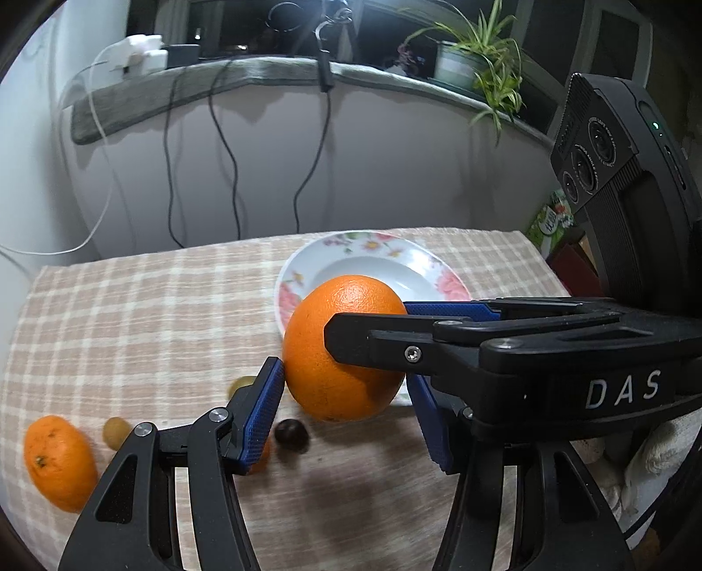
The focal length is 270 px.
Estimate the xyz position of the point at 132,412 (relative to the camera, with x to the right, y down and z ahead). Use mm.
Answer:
(-165, 93, 143)

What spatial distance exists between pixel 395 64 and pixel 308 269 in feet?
3.530

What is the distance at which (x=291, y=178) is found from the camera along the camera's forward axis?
1.403 feet

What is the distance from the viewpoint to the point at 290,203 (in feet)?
1.531

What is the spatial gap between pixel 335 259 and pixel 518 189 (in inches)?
24.98

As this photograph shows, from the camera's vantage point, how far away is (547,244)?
66.8 cm

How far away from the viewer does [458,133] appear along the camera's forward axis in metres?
0.432

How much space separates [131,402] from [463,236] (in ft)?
1.464

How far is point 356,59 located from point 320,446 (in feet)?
4.049

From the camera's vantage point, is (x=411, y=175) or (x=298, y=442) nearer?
(x=298, y=442)

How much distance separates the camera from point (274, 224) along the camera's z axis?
491 mm

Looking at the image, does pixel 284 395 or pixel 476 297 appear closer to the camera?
pixel 284 395

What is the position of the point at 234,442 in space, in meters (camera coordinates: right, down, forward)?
(-0.033, 0.044, 0.066)

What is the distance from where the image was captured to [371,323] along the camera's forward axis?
88mm

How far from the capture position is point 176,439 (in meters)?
0.063

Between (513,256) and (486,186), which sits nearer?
(513,256)

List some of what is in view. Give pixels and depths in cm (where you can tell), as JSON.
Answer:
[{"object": "dark round fruit", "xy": [291, 432], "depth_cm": 15.1}, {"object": "green carton", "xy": [550, 219], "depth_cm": 64.1}, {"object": "large orange", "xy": [318, 381], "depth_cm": 10.4}, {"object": "potted plant", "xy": [474, 66]}, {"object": "mandarin", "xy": [59, 463]}, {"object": "power strip", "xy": [140, 55]}]

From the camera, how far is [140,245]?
407mm
